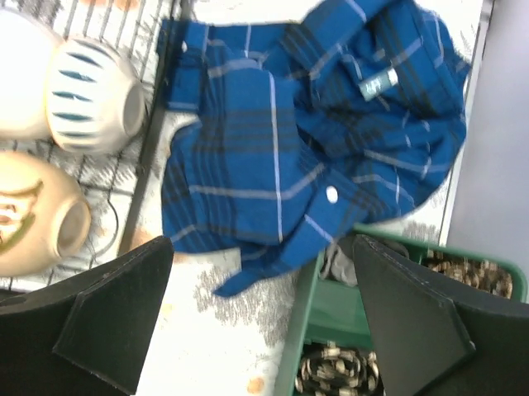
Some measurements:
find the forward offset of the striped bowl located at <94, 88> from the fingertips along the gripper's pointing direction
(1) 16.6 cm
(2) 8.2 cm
1

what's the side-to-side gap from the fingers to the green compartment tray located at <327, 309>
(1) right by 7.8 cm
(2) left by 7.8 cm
1

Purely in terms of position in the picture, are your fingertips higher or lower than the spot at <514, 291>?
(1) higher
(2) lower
1

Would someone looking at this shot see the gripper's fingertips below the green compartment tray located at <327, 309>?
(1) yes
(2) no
2

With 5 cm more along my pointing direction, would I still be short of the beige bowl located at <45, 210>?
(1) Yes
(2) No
1

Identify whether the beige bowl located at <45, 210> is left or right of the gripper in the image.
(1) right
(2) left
2

